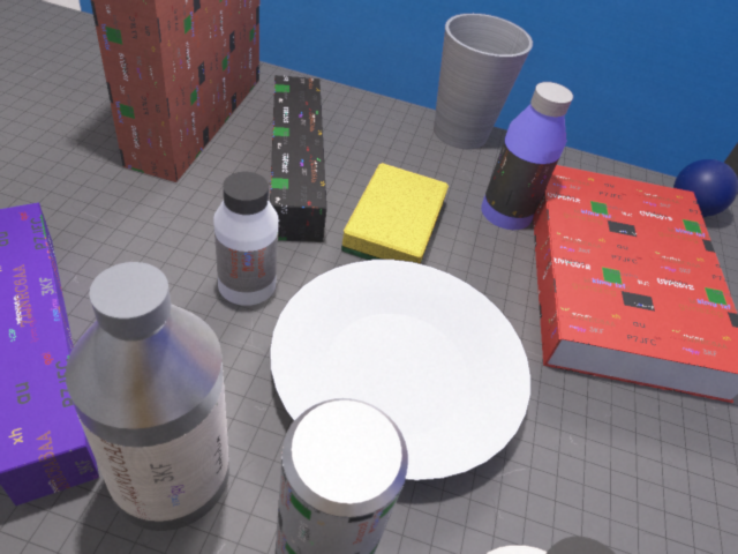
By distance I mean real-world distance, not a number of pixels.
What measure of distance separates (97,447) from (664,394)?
15.48 inches

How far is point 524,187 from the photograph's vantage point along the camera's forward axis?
0.532 m

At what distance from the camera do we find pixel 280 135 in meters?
0.552

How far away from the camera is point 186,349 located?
0.269 m

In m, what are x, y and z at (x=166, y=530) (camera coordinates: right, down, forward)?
(-0.115, 0.144, 0.349)

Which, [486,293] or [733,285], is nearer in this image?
[486,293]

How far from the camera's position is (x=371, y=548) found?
11.18 inches

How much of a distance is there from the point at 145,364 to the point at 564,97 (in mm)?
385

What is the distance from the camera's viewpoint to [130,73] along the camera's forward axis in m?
0.478

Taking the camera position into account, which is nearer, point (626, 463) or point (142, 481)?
point (142, 481)

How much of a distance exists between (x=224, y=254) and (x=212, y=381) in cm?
16.6

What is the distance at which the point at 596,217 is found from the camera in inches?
21.32

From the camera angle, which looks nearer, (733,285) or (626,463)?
(626,463)

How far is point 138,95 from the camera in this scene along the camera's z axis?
19.33 inches

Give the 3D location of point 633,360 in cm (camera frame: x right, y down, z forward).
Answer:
(19.5, 6.1, 45.0)

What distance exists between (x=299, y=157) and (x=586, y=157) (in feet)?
1.075

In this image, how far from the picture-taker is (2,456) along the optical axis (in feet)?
1.061

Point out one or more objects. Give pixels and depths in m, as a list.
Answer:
- box (298, 159): 0.531 m
- bottle (151, 399): 0.261 m
